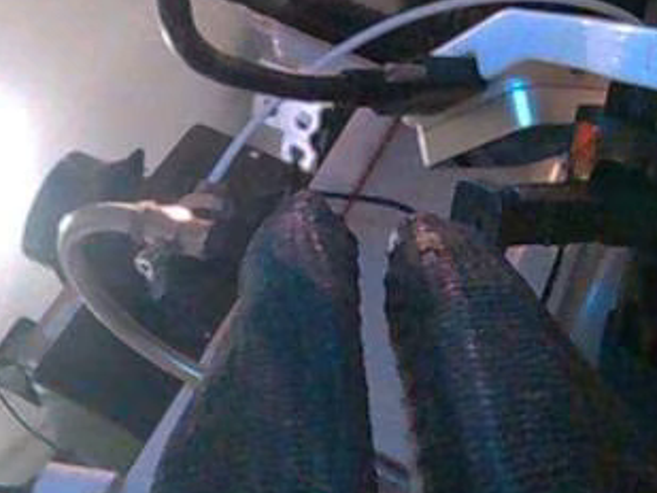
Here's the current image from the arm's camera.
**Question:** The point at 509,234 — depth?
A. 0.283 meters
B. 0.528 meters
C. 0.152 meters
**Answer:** C

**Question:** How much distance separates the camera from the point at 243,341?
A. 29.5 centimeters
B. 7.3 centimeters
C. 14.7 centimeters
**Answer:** B

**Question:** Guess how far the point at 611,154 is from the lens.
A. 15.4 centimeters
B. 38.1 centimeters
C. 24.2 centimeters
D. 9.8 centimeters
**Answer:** A

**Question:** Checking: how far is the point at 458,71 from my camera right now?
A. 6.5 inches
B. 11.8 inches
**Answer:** A

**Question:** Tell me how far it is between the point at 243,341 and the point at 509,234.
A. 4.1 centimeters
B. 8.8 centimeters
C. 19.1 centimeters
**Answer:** B

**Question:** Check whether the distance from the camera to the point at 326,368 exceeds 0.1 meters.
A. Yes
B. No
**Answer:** B

